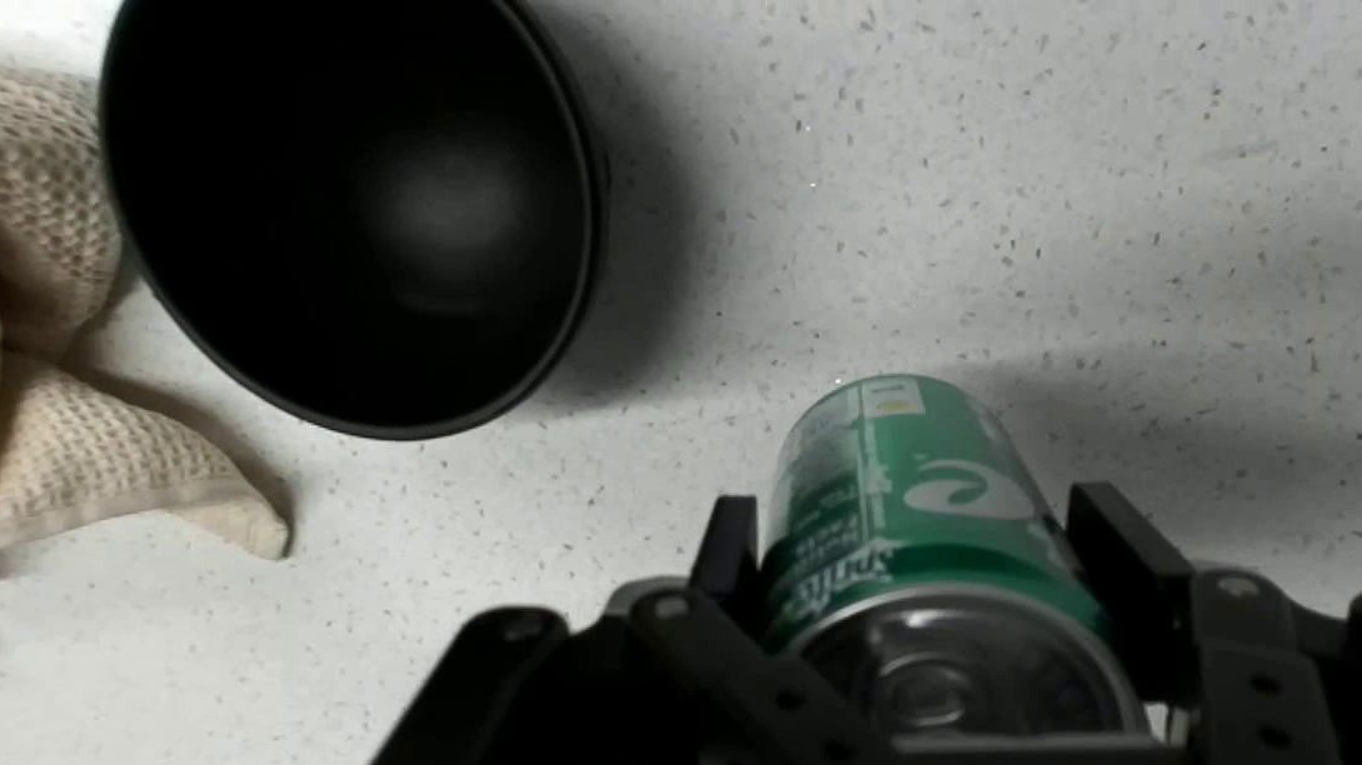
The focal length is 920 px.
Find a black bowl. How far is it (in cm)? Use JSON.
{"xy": [354, 158], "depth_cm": 24.9}
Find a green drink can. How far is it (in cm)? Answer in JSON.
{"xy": [932, 604], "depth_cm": 12.4}
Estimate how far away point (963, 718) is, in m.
0.13
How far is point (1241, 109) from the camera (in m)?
0.23
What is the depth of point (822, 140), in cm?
24.9
